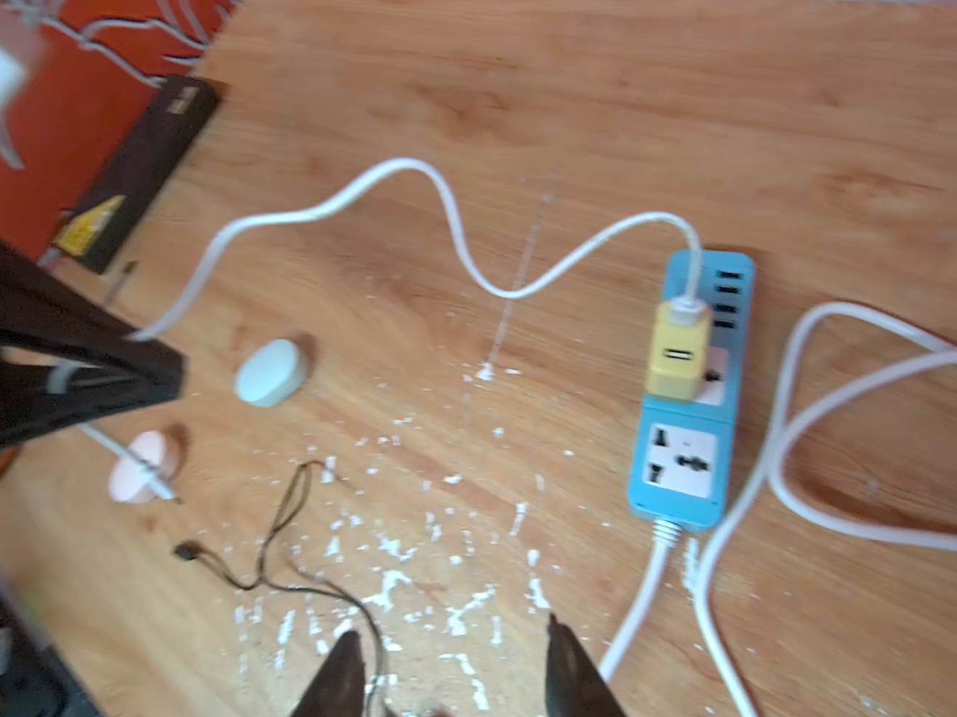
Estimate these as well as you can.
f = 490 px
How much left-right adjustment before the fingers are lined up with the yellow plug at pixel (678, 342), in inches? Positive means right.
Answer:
+4.8
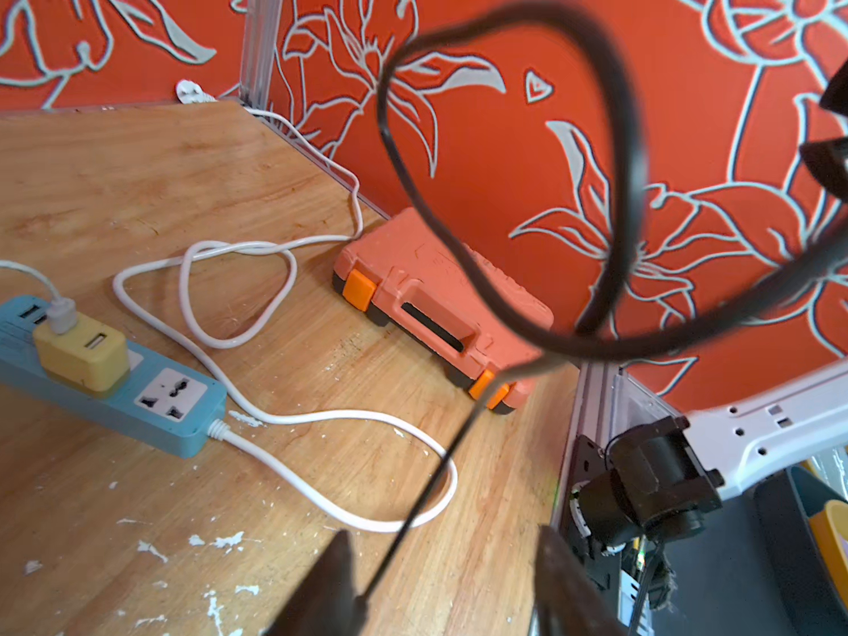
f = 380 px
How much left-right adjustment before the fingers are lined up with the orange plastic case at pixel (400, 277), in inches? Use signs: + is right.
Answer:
-1.8
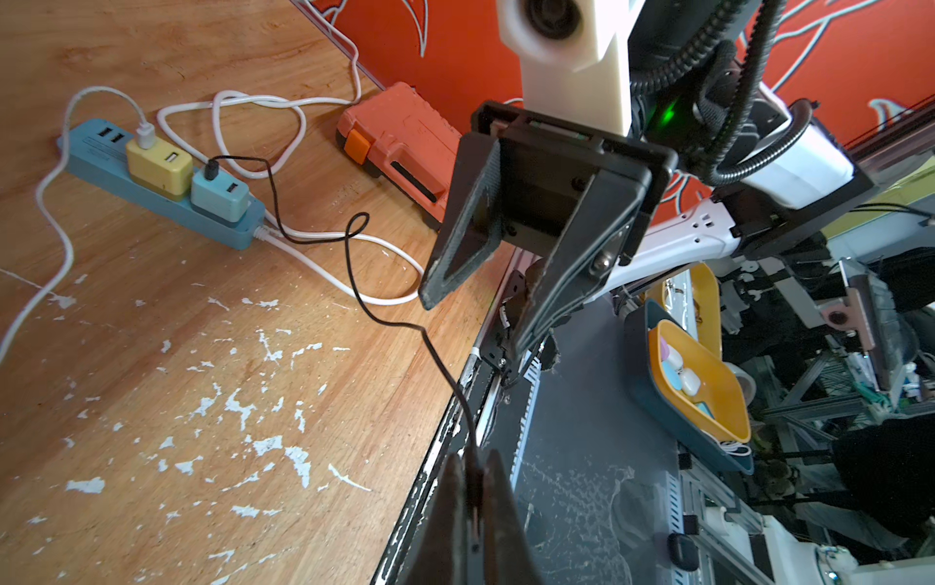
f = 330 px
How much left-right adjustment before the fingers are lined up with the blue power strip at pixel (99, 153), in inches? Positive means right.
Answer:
-13.6
